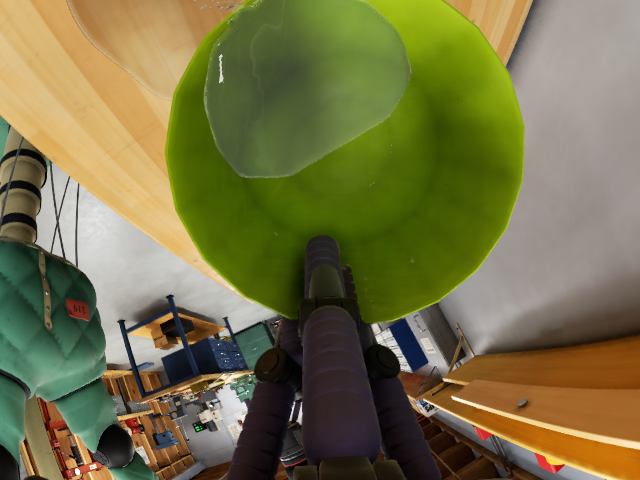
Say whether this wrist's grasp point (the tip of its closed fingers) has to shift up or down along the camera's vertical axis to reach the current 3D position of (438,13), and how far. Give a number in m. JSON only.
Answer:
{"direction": "up", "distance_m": 0.090}

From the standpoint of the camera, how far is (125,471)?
503mm

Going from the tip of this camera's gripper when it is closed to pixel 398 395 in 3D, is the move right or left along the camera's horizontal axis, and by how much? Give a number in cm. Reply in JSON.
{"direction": "right", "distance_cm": 2.3}

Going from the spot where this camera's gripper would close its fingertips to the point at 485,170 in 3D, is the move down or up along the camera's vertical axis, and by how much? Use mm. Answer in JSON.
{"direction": "up", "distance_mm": 45}

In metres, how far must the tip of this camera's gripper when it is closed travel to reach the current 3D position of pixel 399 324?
1.979

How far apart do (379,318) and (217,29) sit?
0.109m

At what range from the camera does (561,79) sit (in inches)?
14.77

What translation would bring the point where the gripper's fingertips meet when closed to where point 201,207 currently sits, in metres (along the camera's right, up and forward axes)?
(-0.042, 0.029, -0.027)

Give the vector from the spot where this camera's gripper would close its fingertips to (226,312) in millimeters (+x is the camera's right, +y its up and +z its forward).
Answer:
(-1317, -1003, 4123)

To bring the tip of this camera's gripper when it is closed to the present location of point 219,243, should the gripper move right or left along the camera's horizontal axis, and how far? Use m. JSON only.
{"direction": "left", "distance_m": 0.036}

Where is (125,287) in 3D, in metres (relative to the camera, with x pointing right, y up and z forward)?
(-1.668, -0.407, 2.347)

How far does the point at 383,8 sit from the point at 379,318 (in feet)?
0.360

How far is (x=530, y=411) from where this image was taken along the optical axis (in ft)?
1.414

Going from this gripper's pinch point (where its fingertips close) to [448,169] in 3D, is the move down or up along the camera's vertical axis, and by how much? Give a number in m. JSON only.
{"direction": "up", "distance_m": 0.050}

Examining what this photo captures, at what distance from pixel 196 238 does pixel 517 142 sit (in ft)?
0.369

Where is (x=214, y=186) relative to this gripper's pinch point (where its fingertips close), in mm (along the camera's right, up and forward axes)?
(-41, 38, -15)

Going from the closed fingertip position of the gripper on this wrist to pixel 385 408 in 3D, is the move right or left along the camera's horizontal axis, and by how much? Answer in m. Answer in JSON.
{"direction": "right", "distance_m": 0.019}

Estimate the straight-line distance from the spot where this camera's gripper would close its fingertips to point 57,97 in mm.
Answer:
285

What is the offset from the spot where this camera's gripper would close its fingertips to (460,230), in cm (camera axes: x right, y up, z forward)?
(5.5, 2.2, -1.2)

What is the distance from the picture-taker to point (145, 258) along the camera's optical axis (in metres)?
2.152
